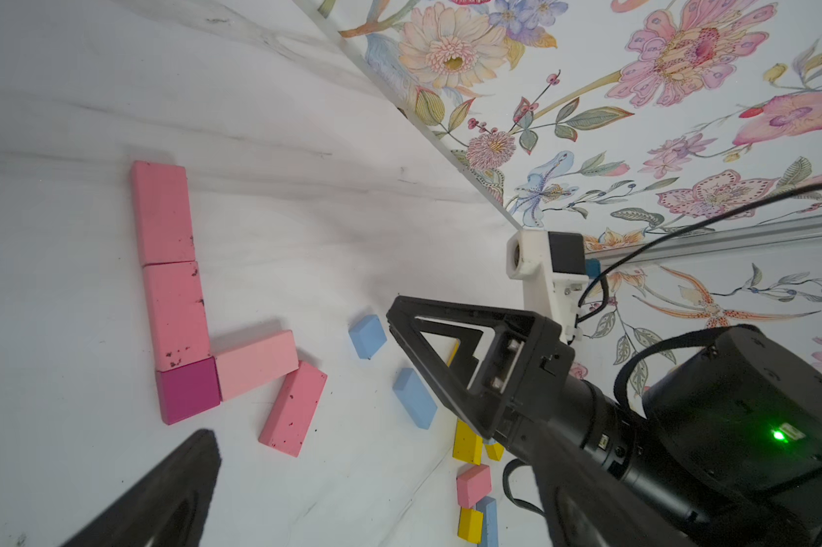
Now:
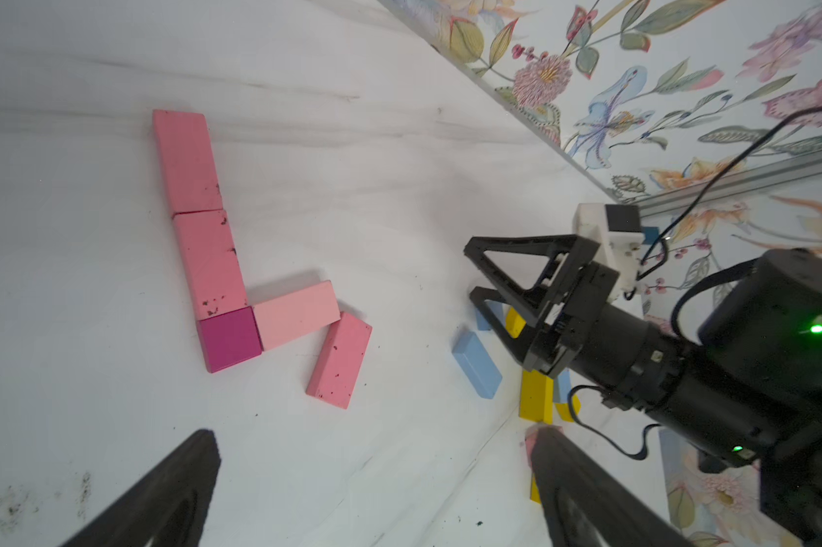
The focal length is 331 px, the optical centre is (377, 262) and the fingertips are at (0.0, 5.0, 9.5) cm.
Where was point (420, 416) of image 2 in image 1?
[364, 460]
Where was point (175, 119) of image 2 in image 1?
[157, 171]
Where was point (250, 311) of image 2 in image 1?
[212, 362]
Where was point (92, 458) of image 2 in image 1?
[30, 517]
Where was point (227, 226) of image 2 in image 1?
[198, 278]
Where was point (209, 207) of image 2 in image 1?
[181, 258]
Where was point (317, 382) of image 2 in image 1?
[271, 431]
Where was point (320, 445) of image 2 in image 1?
[269, 493]
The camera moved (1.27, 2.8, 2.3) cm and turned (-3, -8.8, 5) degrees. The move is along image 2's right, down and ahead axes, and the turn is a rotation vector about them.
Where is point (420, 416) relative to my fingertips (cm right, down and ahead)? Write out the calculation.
Match in image 1: (364, 460)
Lens distortion: small, but non-square pixels can throw off triangulation
Depth by eye ≈ 29.2 cm
Right of the camera ≈ 3.8 cm
Down from the camera ≈ 12.8 cm
From the fingertips = (right, down, depth) − fingertips = (3.8, 12.8, 29.2) − (0.0, 5.0, 9.5) = (3.8, 7.8, 19.7) cm
Between the fingers? no
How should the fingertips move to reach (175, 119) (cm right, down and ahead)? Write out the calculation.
Match in image 1: (157, 171)
Lens distortion: small
Corrected for the turn = (157, 171) rotated by (3, 8.8, -5) degrees = (215, 177)
Disparity in y = 177 − 119 = 58 px
Pixels from centre = 177 − 262 = -85 px
Depth = (focal length × move down − pixels from centre × move ahead) ÷ disparity = (331 × 2.8 − (-85) × 2.3) ÷ 58 = (926.8 − (-195.5)) ÷ 58 = 1122.3 ÷ 58 = 19.3 cm
Right of the camera ≈ -11.8 cm
Down from the camera ≈ -7.8 cm
From the fingertips = (right, down, depth) − fingertips = (-11.8, -7.8, 19.3) − (0.0, 5.0, 9.5) = (-11.8, -12.8, 9.8) cm
Between the fingers? no
